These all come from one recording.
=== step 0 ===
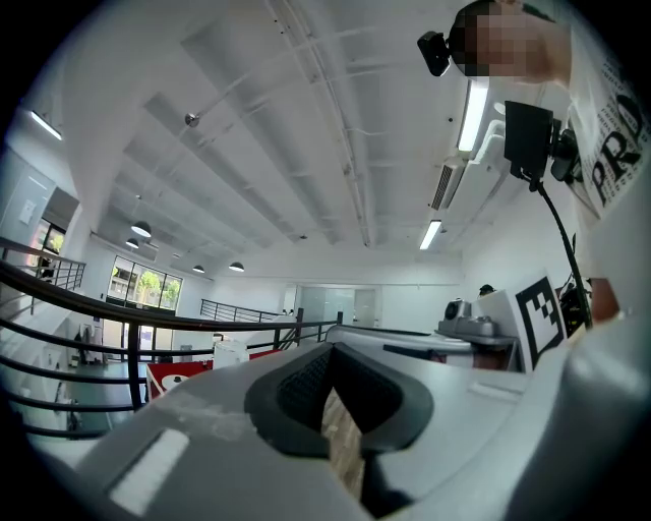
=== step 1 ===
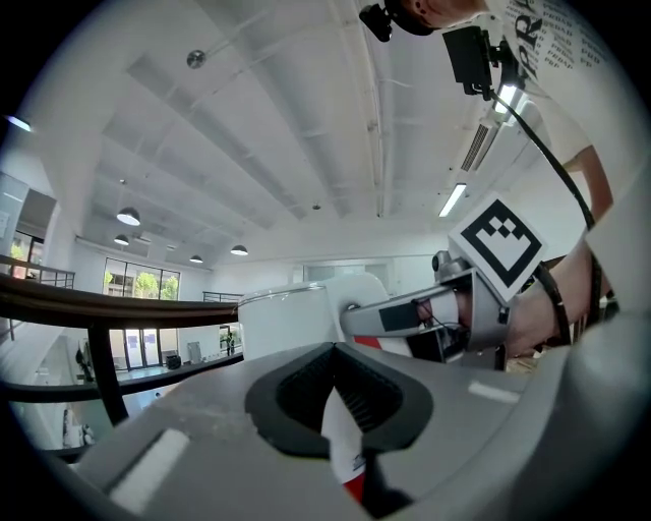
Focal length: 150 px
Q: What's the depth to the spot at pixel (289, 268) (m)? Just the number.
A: 5.08
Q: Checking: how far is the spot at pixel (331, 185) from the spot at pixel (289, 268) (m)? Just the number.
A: 2.96
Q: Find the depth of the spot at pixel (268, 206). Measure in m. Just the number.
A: 4.23
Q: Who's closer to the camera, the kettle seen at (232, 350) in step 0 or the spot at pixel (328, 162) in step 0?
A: kettle seen at (232, 350) in step 0
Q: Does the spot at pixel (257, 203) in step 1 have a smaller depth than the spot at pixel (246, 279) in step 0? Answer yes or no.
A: yes
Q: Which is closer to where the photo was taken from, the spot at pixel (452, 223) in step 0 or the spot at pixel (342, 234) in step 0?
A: spot at pixel (452, 223) in step 0
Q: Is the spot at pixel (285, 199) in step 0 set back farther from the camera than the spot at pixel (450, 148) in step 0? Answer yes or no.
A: yes
